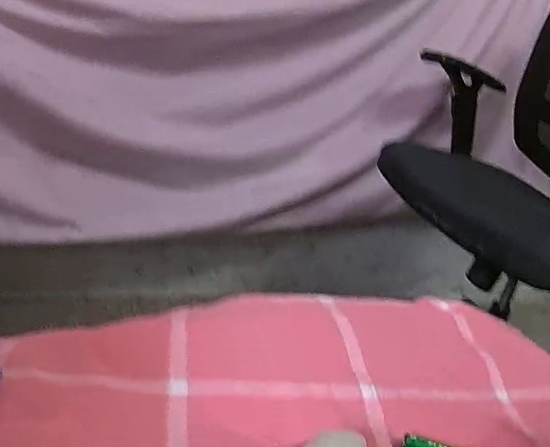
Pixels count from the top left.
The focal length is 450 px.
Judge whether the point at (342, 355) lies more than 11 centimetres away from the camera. Yes.
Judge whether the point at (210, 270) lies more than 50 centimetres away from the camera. Yes.
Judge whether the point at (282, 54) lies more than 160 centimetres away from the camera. No.
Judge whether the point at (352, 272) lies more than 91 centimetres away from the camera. Yes.
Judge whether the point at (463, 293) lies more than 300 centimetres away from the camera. No.
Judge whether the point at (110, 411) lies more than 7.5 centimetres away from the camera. Yes.
